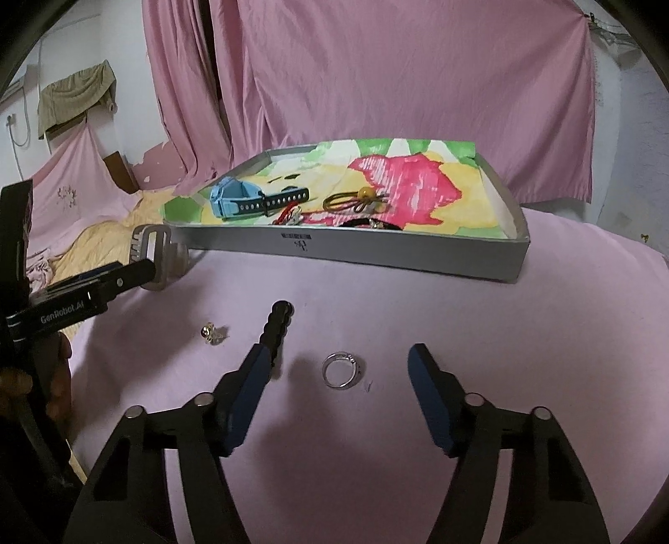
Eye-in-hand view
Prompt: Do you see a bright painted paper anywhere? Yes or no?
Response: yes

Prompt: Farther one, the spot at pixel (388, 167) or the spot at pixel (291, 438)?
Response: the spot at pixel (388, 167)

Prompt: What depth does the camera see the spot at pixel (423, 102) at, in mm?
Response: 714 millimeters

Prompt: Distance, the pink cloth seen at (544, 335) to the spot at pixel (274, 278), in mm?
Response: 197 millimeters

